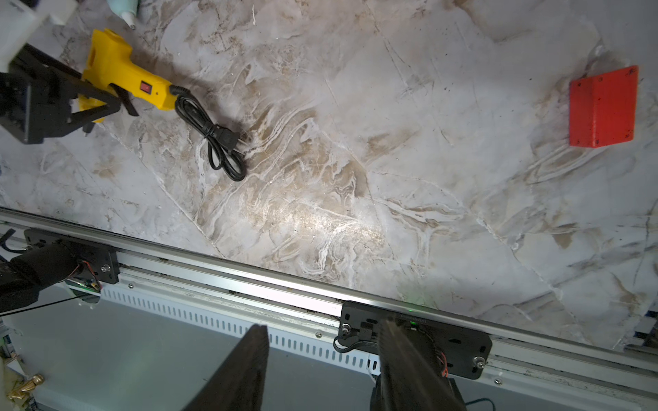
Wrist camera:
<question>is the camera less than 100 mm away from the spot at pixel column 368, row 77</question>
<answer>No.</answer>
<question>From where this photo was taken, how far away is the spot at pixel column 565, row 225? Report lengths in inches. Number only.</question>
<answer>10</answer>
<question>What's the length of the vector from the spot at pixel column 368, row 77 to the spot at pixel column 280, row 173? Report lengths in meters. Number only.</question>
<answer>0.15</answer>
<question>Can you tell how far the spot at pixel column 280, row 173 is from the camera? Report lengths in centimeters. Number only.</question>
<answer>31</answer>
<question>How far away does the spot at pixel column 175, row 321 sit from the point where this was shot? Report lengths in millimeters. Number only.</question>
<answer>429</answer>
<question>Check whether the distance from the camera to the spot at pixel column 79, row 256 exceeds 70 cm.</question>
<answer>No.</answer>
